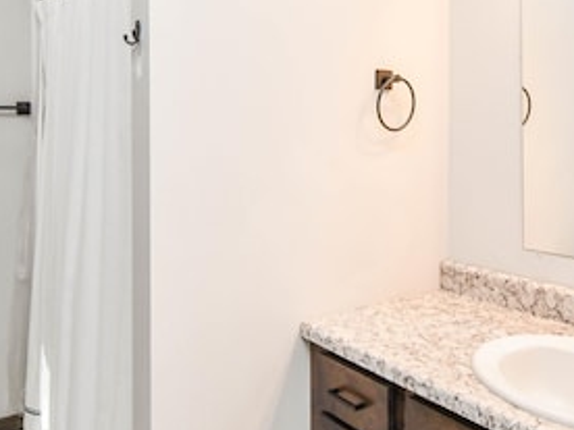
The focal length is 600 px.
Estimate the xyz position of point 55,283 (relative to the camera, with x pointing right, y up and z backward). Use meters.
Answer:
(-0.84, -0.24, -2.29)

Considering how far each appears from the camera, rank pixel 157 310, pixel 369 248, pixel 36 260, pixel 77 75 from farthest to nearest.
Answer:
1. pixel 36 260
2. pixel 77 75
3. pixel 369 248
4. pixel 157 310

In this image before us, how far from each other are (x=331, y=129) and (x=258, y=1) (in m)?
0.37

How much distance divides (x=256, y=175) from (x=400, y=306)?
0.55m

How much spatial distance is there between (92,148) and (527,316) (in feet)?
4.46

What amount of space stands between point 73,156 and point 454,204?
4.06 ft

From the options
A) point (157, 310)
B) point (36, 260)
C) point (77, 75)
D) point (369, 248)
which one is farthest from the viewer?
point (36, 260)

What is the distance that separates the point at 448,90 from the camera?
5.72 feet

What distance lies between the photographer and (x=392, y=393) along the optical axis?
4.22 feet

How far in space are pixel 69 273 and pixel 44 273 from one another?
0.37 m

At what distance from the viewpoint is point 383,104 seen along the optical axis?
5.27ft

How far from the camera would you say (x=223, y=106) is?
1363 millimetres

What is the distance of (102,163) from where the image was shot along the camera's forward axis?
1.87 metres

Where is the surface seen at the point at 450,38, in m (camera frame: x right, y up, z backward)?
(0.48, 0.52, -1.71)

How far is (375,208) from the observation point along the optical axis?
1627 millimetres

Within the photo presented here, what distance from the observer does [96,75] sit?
1.87 metres

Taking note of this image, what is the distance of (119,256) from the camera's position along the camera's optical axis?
1825mm

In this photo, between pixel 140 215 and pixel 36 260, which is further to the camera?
pixel 36 260

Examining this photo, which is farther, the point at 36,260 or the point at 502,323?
the point at 36,260

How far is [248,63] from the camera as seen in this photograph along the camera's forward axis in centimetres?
138

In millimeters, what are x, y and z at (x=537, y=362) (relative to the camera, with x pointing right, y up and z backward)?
(542, -311, -1344)

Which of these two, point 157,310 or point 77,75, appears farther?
point 77,75

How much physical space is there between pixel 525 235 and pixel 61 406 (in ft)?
5.32
